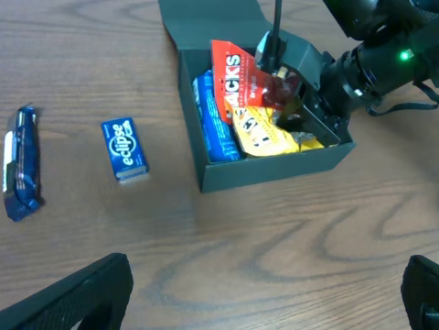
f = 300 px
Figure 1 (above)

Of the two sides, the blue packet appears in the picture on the left.
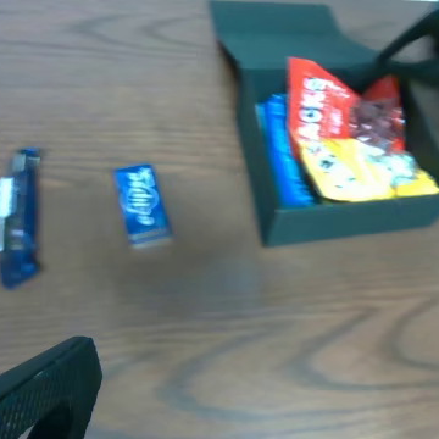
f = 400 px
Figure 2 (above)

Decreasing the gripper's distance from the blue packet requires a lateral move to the right.
